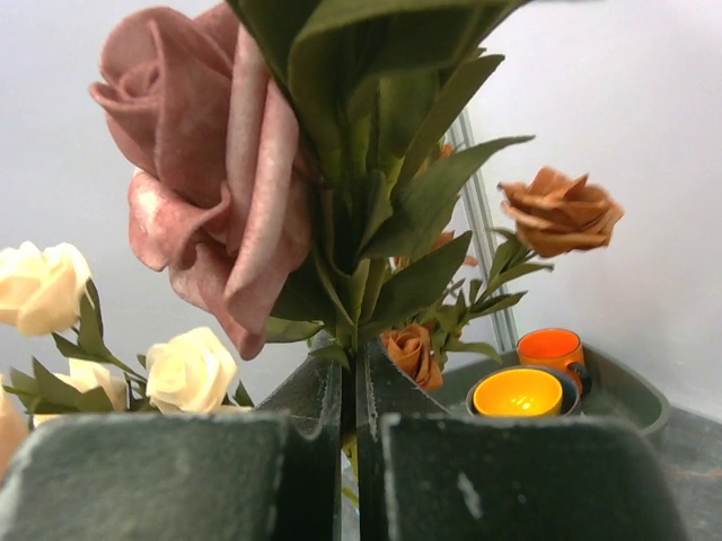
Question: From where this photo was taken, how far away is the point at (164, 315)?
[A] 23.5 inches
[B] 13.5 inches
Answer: [A]

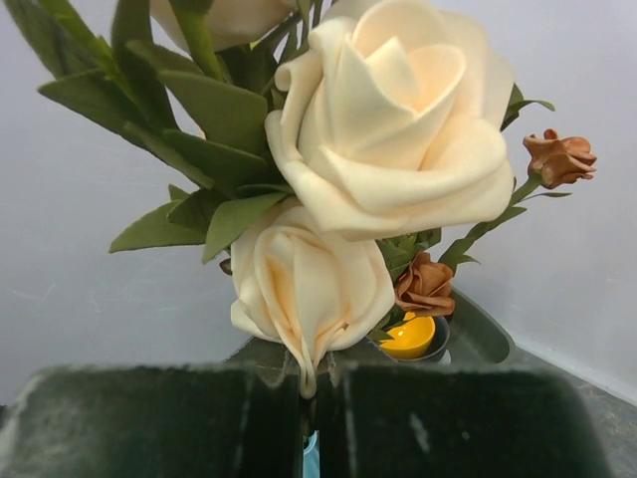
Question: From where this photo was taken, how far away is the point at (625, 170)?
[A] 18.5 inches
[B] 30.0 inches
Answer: [A]

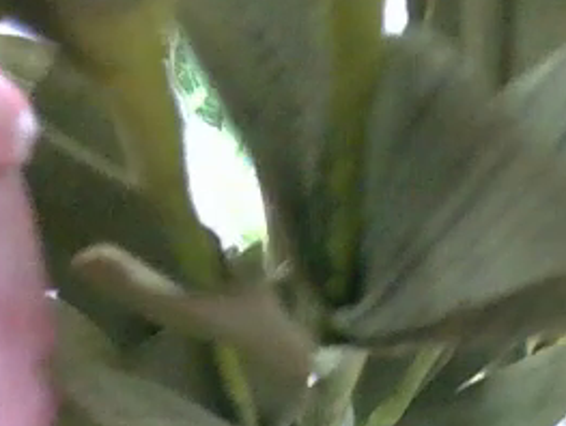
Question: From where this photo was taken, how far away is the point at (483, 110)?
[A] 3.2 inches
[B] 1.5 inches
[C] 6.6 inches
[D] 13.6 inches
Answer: [A]

